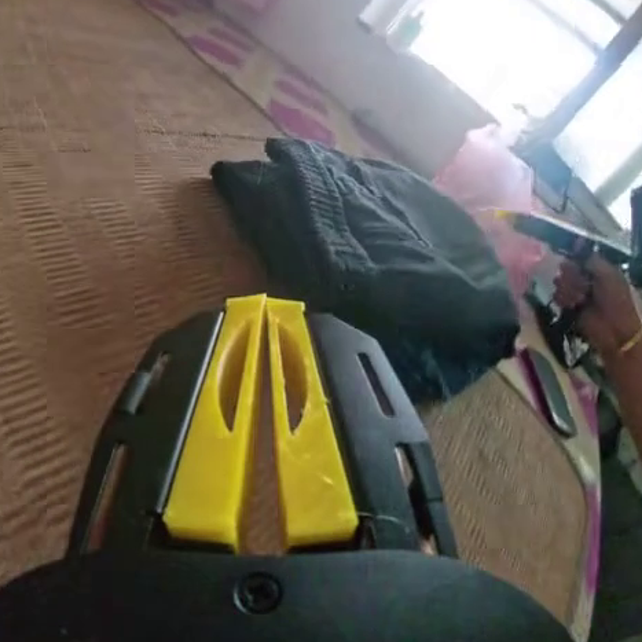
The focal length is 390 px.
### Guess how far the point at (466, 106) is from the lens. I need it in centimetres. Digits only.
115.6

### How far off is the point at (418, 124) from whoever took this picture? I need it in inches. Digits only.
48.2

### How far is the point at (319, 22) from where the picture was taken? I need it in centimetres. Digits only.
119.9

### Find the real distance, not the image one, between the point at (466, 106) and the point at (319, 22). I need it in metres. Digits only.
0.628

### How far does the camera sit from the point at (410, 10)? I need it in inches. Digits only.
43.0

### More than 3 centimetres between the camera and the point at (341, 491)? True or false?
true

